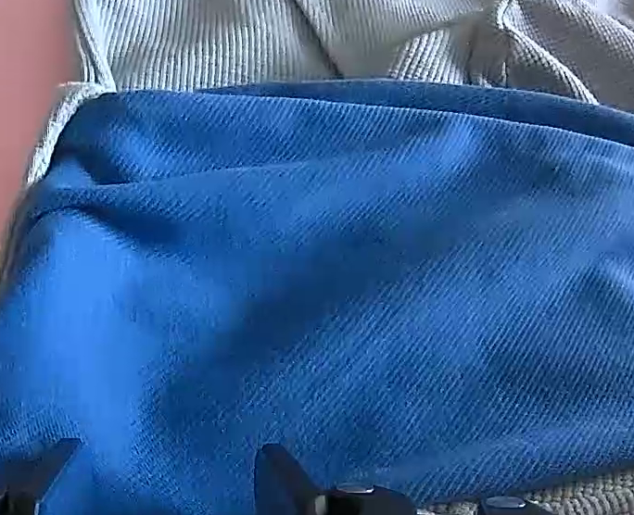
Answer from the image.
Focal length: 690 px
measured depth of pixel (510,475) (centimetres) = 16.7
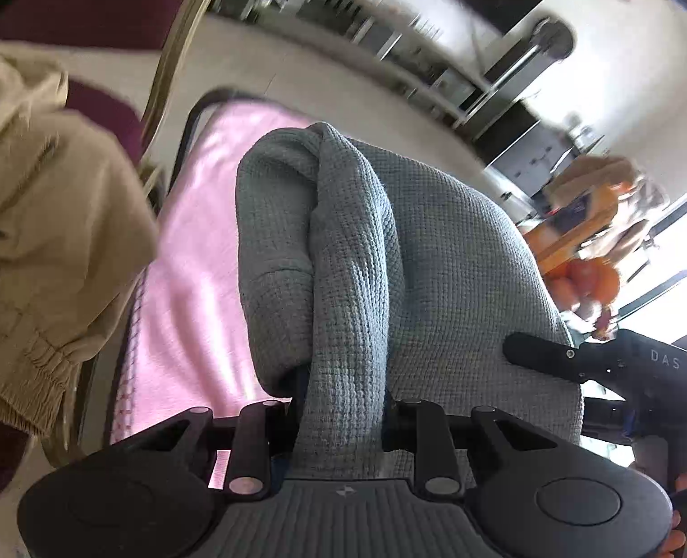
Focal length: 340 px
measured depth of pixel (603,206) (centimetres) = 41.4
